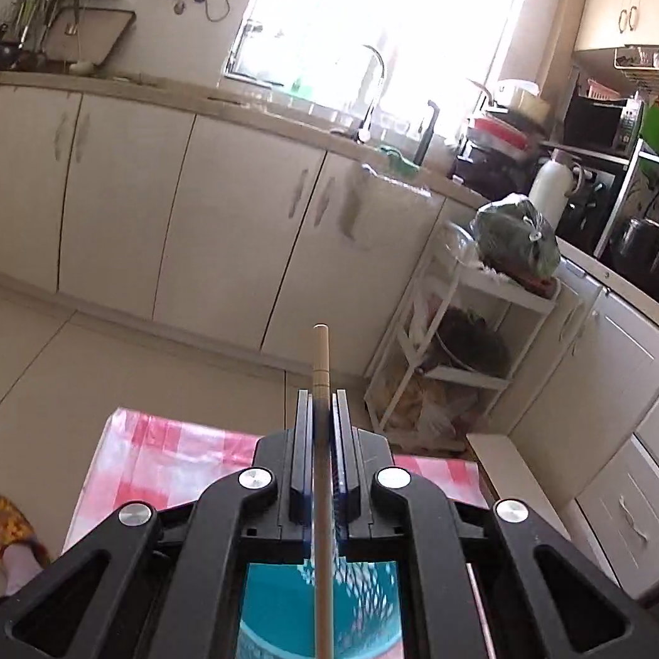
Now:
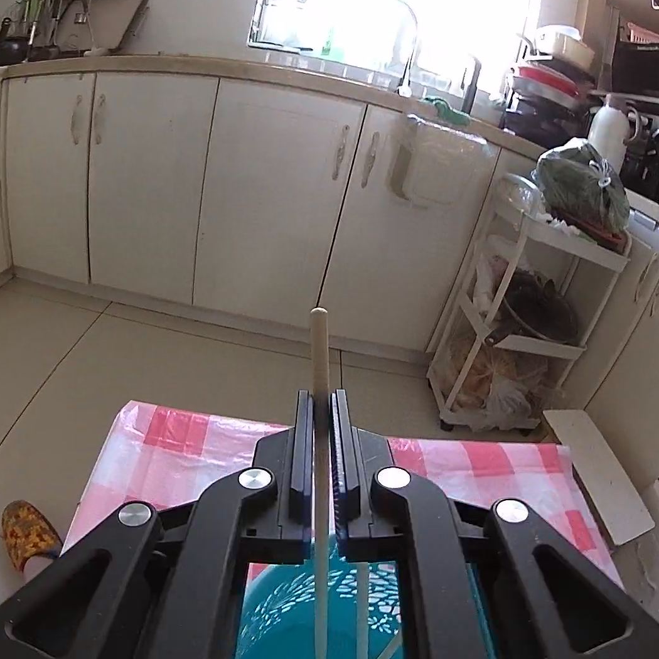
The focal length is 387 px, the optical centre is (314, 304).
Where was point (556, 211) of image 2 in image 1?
[488, 259]
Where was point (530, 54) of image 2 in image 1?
[488, 104]
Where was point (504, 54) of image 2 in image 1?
[465, 100]
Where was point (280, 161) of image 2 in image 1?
[243, 197]
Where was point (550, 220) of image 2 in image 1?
[481, 267]
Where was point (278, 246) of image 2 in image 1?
[235, 273]
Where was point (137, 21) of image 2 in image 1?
[123, 39]
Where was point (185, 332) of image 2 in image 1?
[143, 345]
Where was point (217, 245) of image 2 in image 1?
[179, 268]
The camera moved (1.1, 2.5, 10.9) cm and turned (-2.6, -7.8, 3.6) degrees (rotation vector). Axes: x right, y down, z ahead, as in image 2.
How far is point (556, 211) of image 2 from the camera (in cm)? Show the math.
Match in image 1: (488, 259)
Lens distortion: too large to triangulate
Depth: about 73.4 cm
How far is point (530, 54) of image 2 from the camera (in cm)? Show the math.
Match in image 1: (488, 104)
Lens distortion: too large to triangulate
Depth: about 104.7 cm
